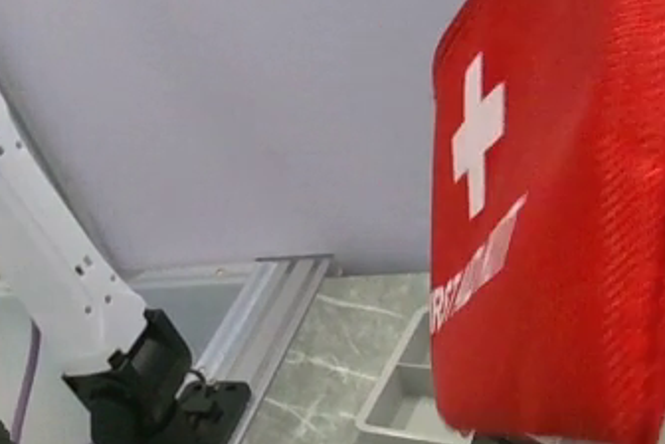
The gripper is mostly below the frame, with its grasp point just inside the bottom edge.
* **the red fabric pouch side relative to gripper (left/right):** Right
